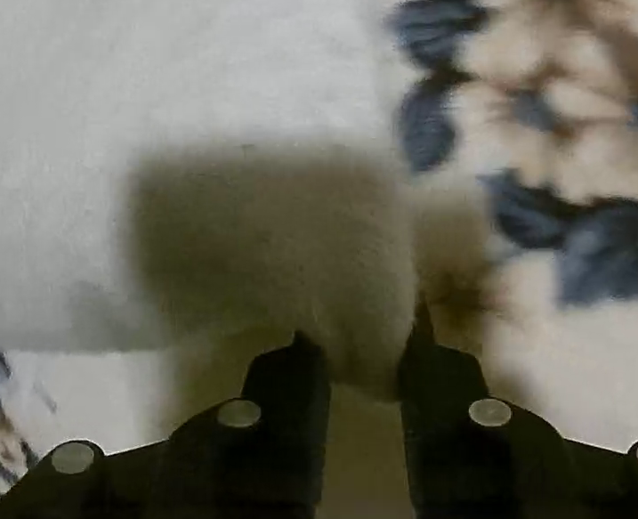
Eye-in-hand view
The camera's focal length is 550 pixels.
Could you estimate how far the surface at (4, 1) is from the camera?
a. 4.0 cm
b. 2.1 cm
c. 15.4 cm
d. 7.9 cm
c

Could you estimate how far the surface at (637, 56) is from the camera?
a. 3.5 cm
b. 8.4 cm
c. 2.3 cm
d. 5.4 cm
b

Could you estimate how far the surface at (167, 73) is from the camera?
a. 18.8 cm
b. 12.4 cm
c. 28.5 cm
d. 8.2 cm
b

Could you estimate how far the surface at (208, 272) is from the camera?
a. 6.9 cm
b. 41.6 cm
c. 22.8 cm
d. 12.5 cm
d

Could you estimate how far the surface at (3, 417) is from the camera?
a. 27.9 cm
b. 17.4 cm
b

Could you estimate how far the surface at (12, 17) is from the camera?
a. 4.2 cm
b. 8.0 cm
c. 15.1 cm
c

